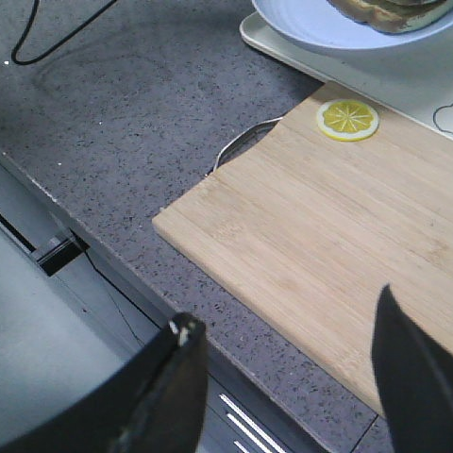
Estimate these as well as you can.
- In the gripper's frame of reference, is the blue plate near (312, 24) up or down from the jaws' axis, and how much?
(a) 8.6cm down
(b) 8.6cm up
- (b) 8.6cm up
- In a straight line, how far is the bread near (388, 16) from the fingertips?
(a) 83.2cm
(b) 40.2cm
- (b) 40.2cm
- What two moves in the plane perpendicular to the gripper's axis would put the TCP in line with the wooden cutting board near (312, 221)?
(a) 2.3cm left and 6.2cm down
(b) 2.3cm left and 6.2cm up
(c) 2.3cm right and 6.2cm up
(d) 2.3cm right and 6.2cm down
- (d) 2.3cm right and 6.2cm down
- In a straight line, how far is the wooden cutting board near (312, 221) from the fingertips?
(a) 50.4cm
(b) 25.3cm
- (b) 25.3cm
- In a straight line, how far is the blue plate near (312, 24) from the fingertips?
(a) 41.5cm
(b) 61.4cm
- (a) 41.5cm
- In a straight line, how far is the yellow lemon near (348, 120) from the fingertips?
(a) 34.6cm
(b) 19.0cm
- (a) 34.6cm
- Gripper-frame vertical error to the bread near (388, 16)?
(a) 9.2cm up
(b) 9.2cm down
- (a) 9.2cm up
